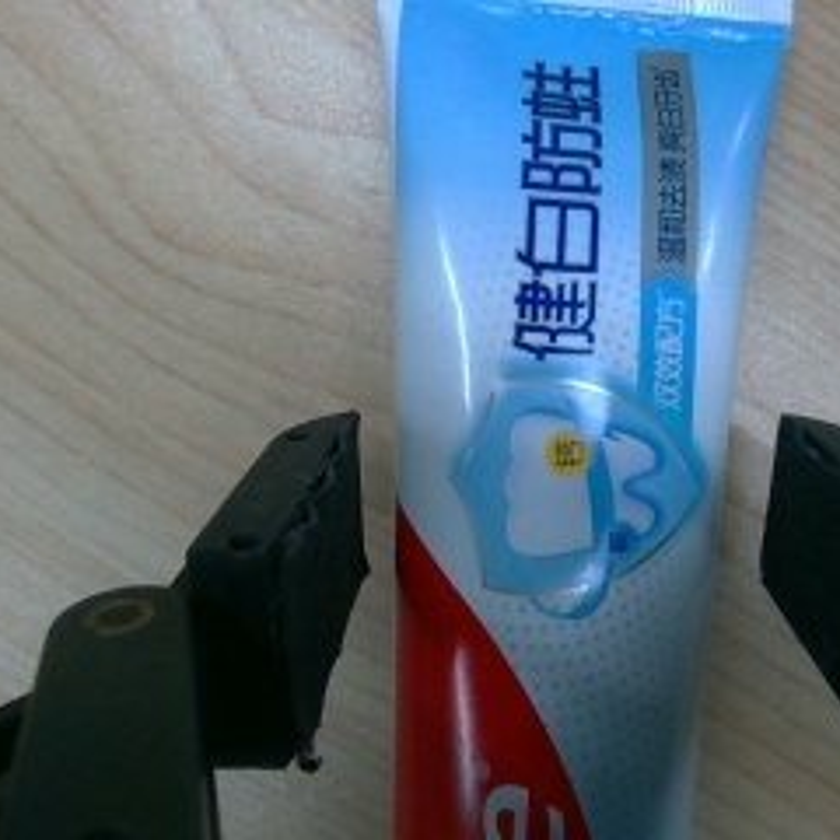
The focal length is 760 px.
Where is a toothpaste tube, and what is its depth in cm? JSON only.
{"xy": [586, 106], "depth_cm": 9.9}
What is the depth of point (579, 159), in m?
0.097
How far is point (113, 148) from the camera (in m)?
0.116
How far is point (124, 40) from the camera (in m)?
0.116
